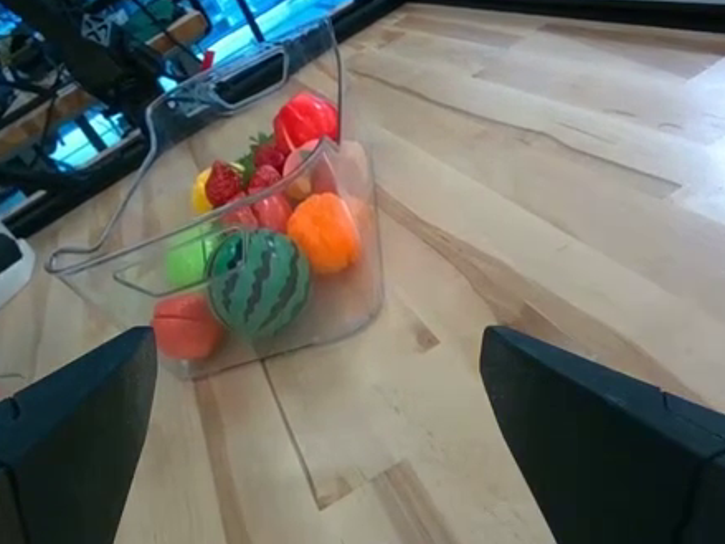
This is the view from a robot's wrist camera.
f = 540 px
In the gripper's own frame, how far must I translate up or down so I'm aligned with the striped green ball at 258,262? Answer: down: 4.6 cm
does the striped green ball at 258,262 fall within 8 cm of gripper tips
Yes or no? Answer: no
